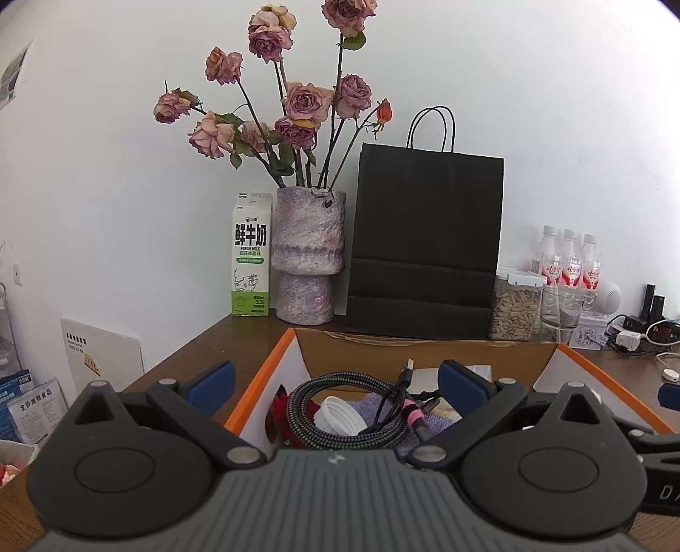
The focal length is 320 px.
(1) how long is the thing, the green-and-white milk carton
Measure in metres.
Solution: 0.234 m
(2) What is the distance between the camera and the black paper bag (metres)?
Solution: 0.510 m
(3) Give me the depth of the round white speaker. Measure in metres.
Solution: 0.525 m
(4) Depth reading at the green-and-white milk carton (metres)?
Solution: 0.563 m
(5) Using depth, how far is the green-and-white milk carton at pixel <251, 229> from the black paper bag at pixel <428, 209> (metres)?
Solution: 0.316 m
